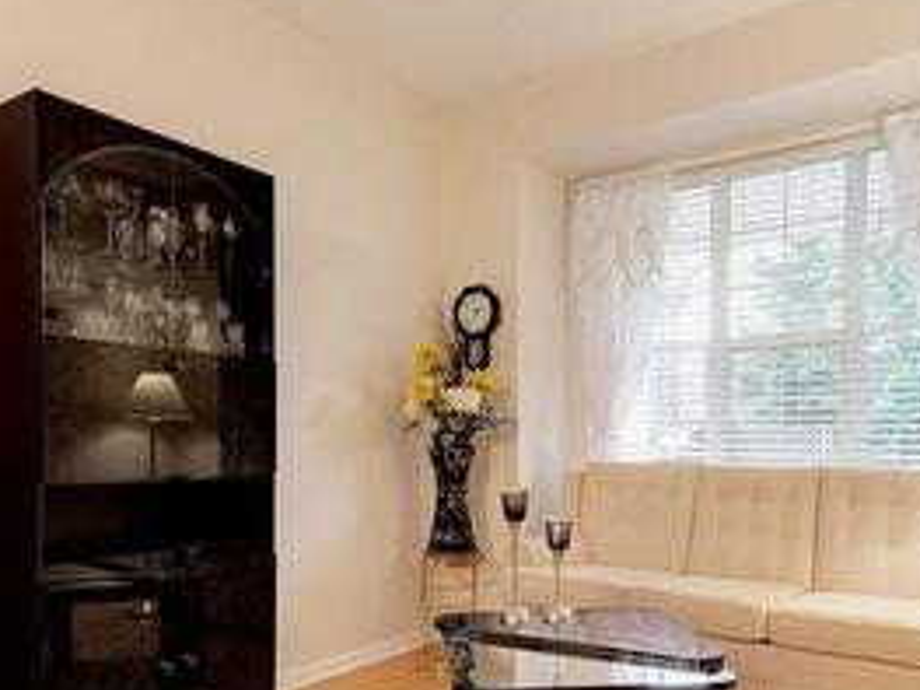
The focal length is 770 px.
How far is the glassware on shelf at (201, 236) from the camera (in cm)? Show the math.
Edges: (201, 201), (205, 267)
Real size ≈ 21.5 cm
Size in pixels = √((205 − 201)² + (267 − 201)²) = 66 px
Depth = focal length × real size / size in pixels = 770 × 21.5 / 66 = 250.8 cm
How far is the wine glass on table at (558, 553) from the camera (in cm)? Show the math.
Edges: (558, 519), (558, 624)
Real size ≈ 30.9 cm
Size in pixels = 624 − 519 = 105 px
Depth = focal length × real size / size in pixels = 770 × 30.9 / 105 = 226.6 cm
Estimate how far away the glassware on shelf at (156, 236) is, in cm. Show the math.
Edges: (158, 205), (155, 266)
Real size ≈ 18.9 cm
Size in pixels = √((158 − 155)² + (266 − 205)²) = 61 px
Depth = focal length × real size / size in pixels = 770 × 18.9 / 61 = 238.6 cm
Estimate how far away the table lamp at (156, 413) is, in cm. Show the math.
Edges: (133, 380), (158, 477)
Real size ≈ 31.0 cm
Size in pixels = √((158 − 133)² + (477 − 380)²) = 100 px
Depth = focal length × real size / size in pixels = 770 × 31.0 / 100 = 238.7 cm
